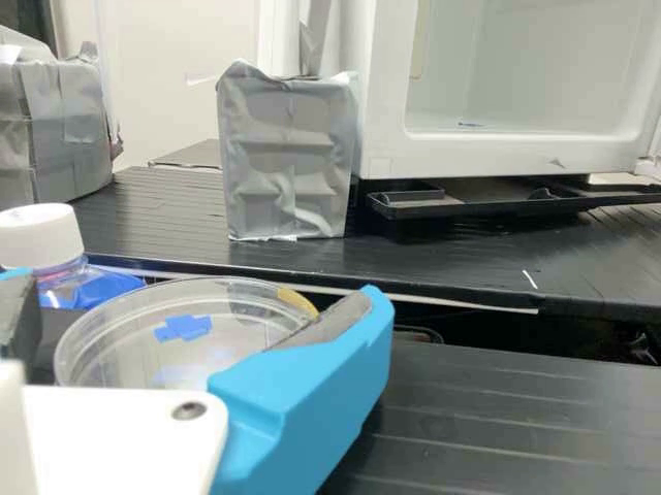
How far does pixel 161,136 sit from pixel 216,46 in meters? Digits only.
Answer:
0.269
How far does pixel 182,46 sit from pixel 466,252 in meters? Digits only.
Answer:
0.994
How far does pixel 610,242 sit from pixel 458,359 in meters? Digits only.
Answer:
0.240
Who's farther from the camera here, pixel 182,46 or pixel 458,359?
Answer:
pixel 182,46
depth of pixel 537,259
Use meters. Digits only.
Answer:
0.318
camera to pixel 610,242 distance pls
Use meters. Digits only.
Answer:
0.357
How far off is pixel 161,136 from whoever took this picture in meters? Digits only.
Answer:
1.162
